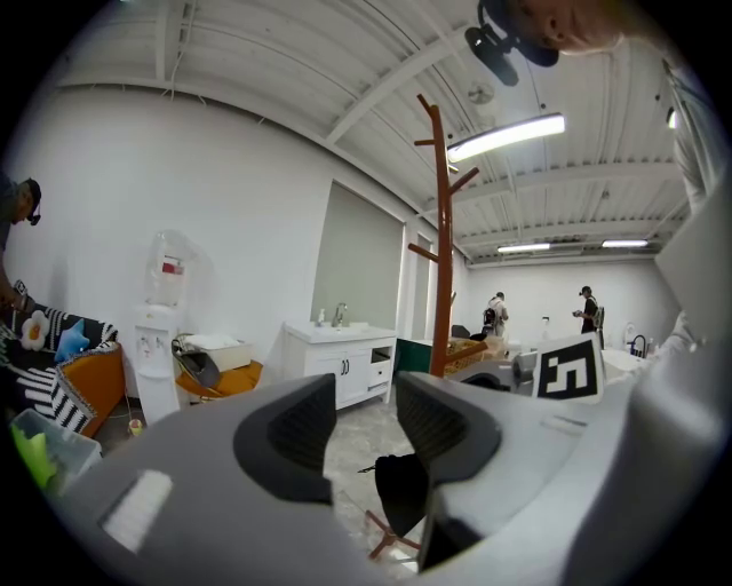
Along the viewing direction, how far away is point (281, 219)? Reply in plain English.
Estimated at 1.38 meters.
Tell me by how much point (384, 311) is farther from the camera than point (347, 379). Reply in plain English.
Roughly 1.07 meters farther from the camera.
Is point (494, 346) or point (443, 262) the nearer one? Reply in plain English.
Point (443, 262) is closer.
Check whether the distance from the camera to point (301, 220) is below 2.4 meters. Answer yes or no.
yes
camera to point (458, 220) distance pls
Reply in plain English.
Point (458, 220) sits about 2.95 meters away.
dist point (281, 219) to point (443, 262)? Reply in plain English.
They're about 1.51 meters apart.
